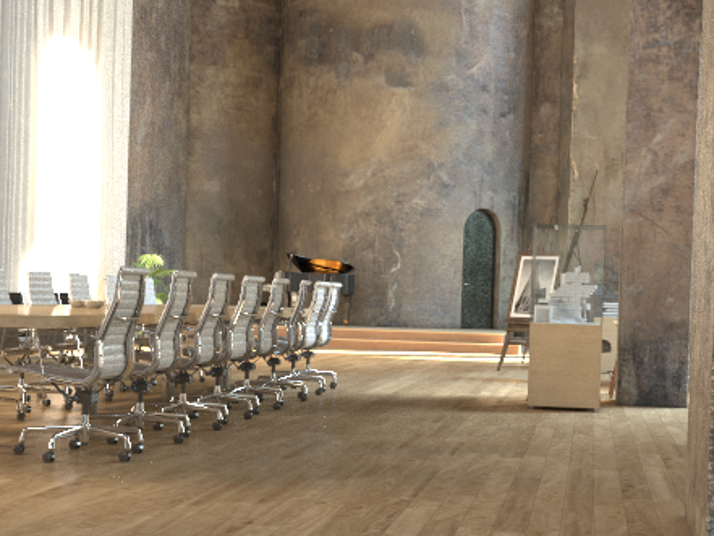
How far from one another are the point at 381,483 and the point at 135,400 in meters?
5.02

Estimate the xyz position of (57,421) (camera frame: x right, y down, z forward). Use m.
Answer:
(-2.00, 1.03, 9.49)

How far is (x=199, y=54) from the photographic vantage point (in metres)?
27.5

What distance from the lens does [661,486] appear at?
7.04m

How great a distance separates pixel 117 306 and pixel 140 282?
1.31 ft

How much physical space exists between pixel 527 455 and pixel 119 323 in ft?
8.18

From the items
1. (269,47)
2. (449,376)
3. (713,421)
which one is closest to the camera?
(713,421)

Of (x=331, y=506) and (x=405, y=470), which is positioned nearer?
(x=331, y=506)

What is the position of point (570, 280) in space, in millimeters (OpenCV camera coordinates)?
(3769, 241, 25108)

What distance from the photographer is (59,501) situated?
5.96 m

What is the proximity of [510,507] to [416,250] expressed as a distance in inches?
802

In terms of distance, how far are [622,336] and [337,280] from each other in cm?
1296

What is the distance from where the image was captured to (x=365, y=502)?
6.18 meters

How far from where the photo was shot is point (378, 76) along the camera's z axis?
87.3 ft

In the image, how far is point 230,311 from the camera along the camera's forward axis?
10.5 m

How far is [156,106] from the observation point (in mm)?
25405

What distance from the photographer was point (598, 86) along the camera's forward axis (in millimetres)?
19572

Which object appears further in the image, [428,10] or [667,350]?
[428,10]

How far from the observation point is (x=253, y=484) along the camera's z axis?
6.65m

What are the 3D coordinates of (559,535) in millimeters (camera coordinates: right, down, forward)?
(785, 1037, 5473)

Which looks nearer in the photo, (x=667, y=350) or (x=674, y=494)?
(x=674, y=494)

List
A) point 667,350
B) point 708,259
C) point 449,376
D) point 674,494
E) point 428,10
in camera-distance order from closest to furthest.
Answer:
point 708,259
point 674,494
point 667,350
point 449,376
point 428,10

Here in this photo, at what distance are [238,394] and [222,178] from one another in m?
17.6
